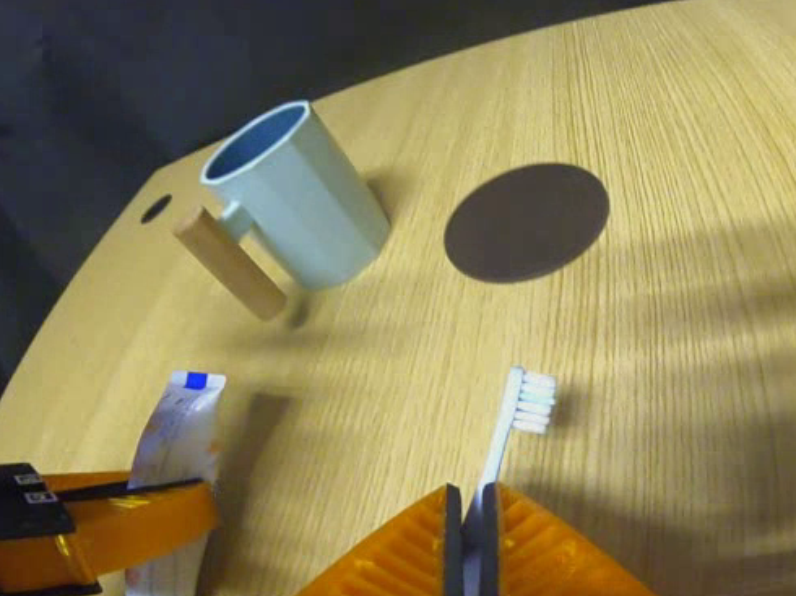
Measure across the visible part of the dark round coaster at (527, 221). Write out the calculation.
Real span ≈ 9.8 cm
Opposite edges: (450, 261), (601, 185)
Apparent span = sqrt((601 - 450)^2 + (261 - 185)^2) = 169 px
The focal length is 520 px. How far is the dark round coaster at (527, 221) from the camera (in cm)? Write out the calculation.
Depth = focal length * real span / apparent span = 520 * 9.8 / 169 = 30.2 cm
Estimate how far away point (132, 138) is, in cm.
63.1
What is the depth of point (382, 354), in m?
0.261
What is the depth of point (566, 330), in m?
0.226
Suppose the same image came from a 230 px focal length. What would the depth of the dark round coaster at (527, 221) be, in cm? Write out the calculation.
Depth = focal length * real span / apparent span = 230 * 9.8 / 169 = 13.3 cm
